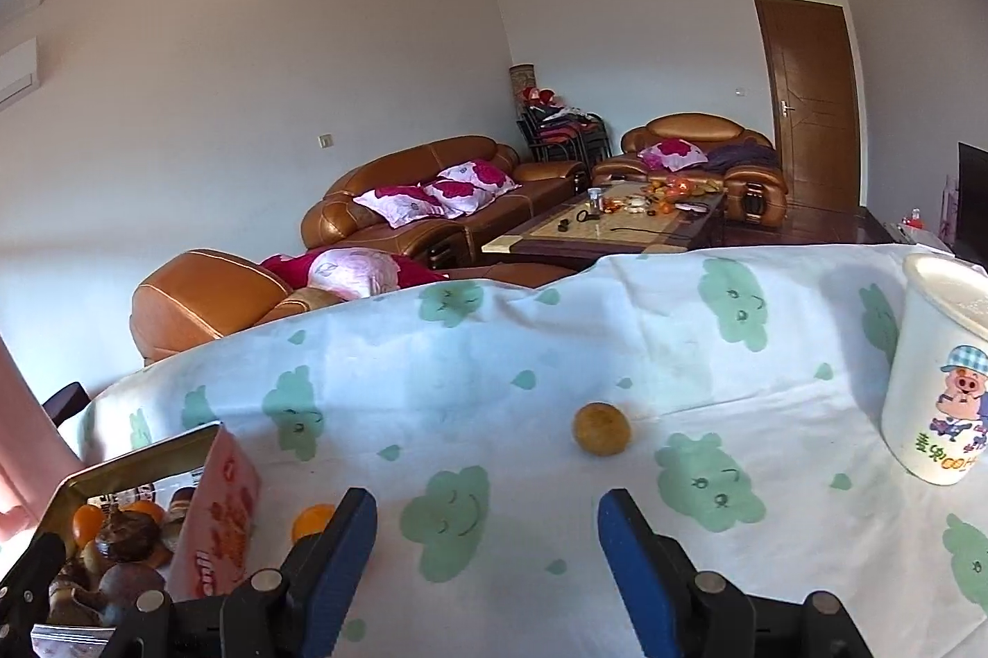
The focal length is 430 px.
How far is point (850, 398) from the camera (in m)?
0.191
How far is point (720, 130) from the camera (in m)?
2.733
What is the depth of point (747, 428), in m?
0.201
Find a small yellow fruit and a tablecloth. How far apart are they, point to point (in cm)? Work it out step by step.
Small yellow fruit: pixel (602, 428), depth: about 20.5 cm
Tablecloth: pixel (495, 387), depth: about 24.4 cm
Difference in the image plane: about 5.6 cm
Depth difference = 24.4 - 20.5 = 3.9 cm
Straight-line distance = sqrt(difference in the image plane^2 + depth difference^2) = sqrt(5.6^2 + 3.9^2) = 6.8 cm
